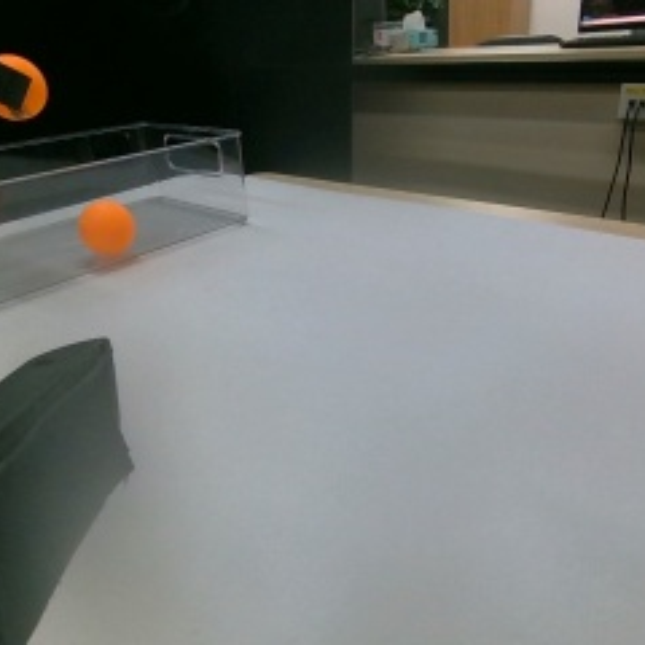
grip width for the small orange ball seen at (108, 224) (centimetres) ... 3.7
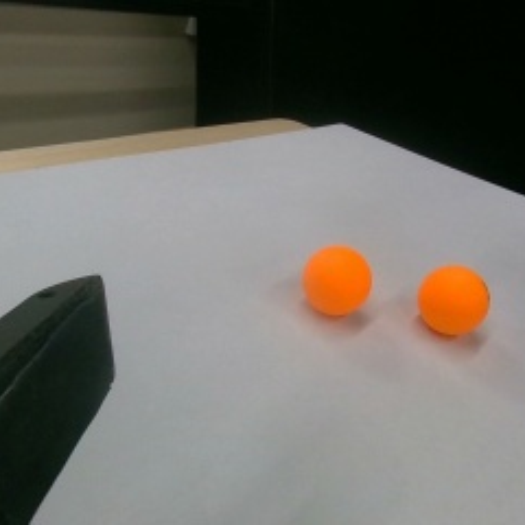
grip width for the orange ball seen at (335, 274) (centimetres) ... 3.8
